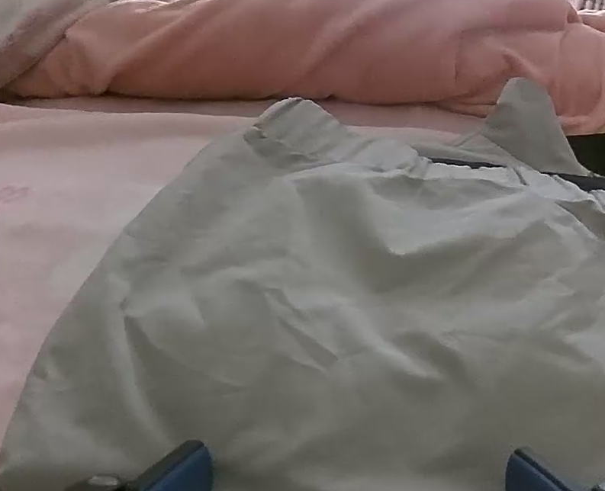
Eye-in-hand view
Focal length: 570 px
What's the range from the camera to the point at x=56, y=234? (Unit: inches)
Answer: around 10.8 in
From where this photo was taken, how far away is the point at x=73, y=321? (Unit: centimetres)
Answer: around 18.2 cm
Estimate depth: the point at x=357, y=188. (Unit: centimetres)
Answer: around 26.2 cm
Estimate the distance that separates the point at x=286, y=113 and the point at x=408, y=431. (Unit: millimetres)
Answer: around 228 mm
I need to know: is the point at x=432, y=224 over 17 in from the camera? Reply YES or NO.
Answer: NO
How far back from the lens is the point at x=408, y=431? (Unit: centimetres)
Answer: around 14.9 cm
